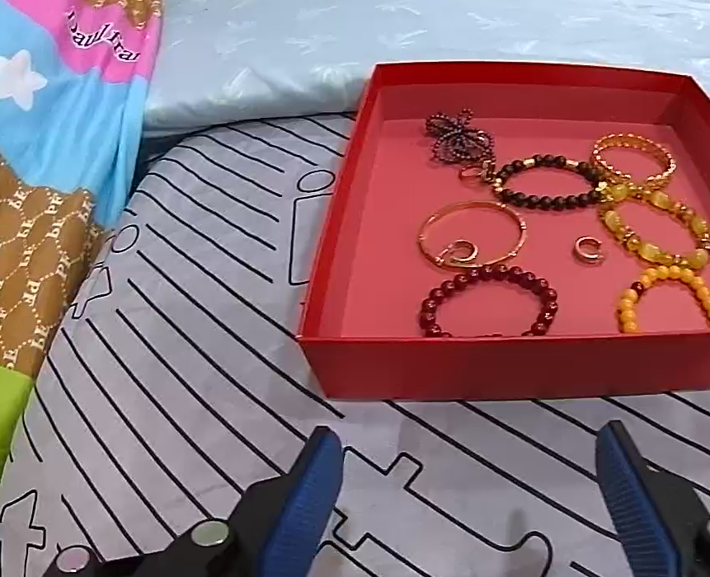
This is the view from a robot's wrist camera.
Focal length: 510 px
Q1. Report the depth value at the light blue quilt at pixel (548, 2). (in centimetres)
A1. 44 cm

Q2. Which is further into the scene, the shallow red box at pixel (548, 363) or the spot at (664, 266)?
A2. The spot at (664, 266)

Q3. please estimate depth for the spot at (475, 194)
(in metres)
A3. 0.30 m

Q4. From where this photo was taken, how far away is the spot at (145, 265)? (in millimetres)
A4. 314 mm

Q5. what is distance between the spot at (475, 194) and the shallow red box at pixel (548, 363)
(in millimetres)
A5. 149 mm

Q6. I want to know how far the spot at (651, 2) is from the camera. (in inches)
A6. 17 in

